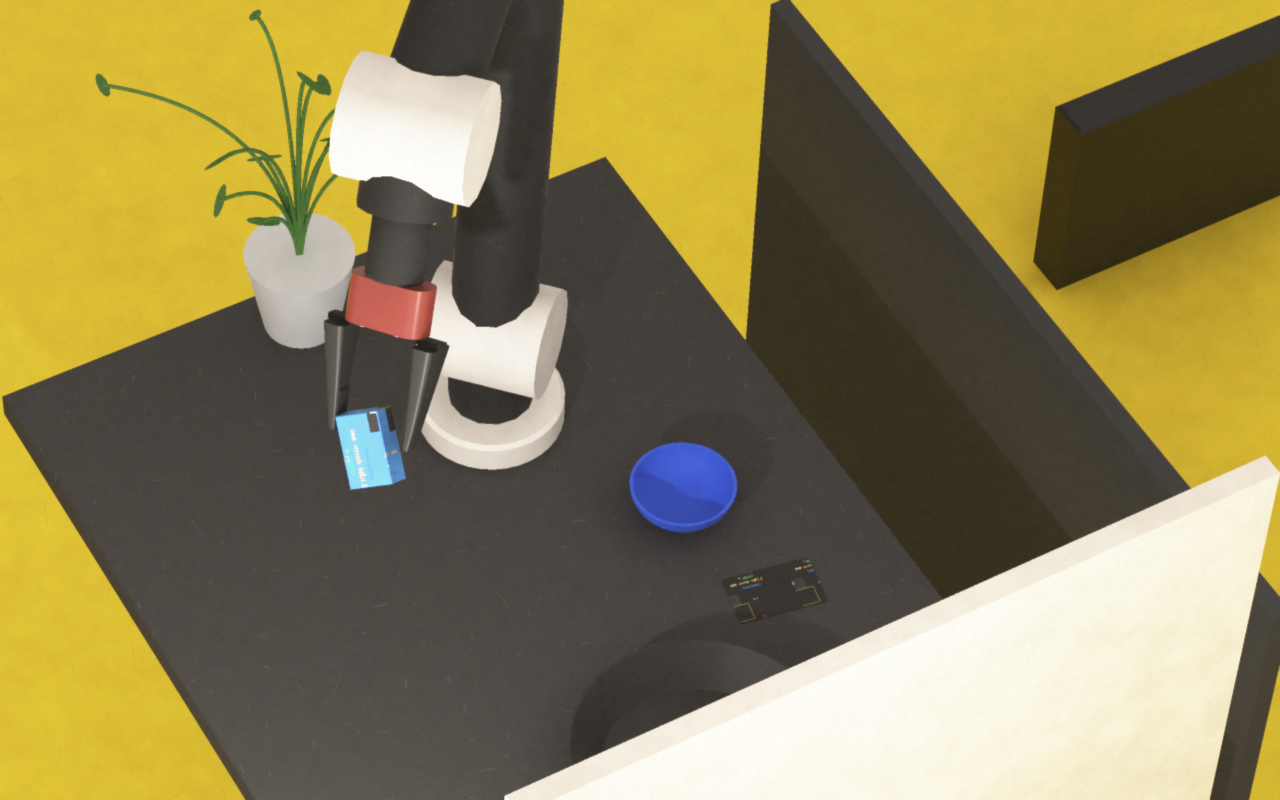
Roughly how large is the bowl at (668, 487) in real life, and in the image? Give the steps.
Real size: about 9.9 cm
Edges: (630, 487), (736, 487)
Size in the image = 736 - 630 = 106 px
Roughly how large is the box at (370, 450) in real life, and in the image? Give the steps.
Real size: about 6.6 cm
Edges: (362, 409), (378, 485)
Size in the image = sqrt((378 - 362)^2 + (485 - 409)^2) = 78 px
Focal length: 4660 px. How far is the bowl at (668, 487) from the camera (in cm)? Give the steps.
Distance from the camera = focal length * real size / size in the image = 4660 * 9.9 / 106 = 435.2 cm
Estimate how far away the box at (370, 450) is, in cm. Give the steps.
Distance from the camera = focal length * real size / size in the image = 4660 * 6.6 / 78 = 394.3 cm
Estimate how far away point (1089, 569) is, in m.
3.586
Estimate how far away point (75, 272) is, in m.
5.509
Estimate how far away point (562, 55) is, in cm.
576.3
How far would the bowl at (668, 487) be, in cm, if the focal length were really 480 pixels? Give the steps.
Distance from the camera = focal length * real size / size in the image = 480 * 9.9 / 106 = 44.8 cm
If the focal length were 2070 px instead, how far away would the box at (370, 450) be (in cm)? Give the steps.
Distance from the camera = focal length * real size / size in the image = 2070 * 6.6 / 78 = 175.2 cm
